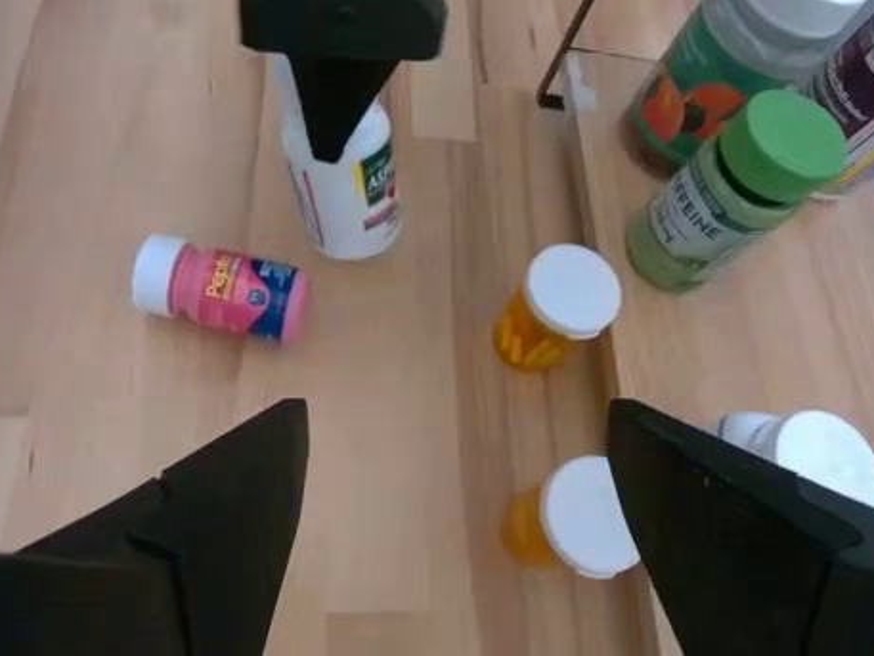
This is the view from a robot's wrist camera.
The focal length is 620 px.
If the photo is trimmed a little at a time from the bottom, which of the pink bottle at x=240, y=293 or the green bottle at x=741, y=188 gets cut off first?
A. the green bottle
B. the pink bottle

B.

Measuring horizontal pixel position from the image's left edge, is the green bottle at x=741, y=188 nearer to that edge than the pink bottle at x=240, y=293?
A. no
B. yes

A.

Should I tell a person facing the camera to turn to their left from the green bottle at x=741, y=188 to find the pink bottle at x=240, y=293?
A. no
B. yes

A.

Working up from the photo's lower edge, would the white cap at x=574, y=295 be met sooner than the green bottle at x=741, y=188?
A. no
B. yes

B.

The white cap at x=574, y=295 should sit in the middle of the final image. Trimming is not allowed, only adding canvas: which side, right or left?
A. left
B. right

B.

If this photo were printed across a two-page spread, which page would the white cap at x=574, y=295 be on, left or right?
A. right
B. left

A.

